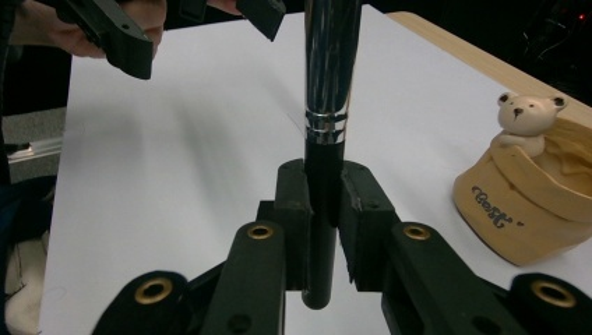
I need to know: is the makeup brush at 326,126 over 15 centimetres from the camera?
No
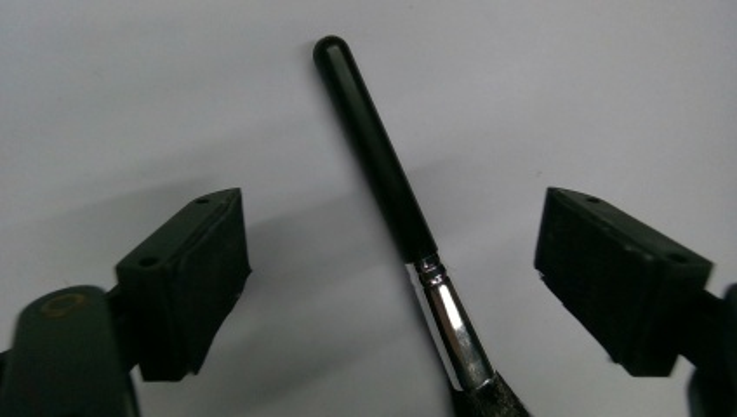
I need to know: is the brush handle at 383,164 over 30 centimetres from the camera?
No
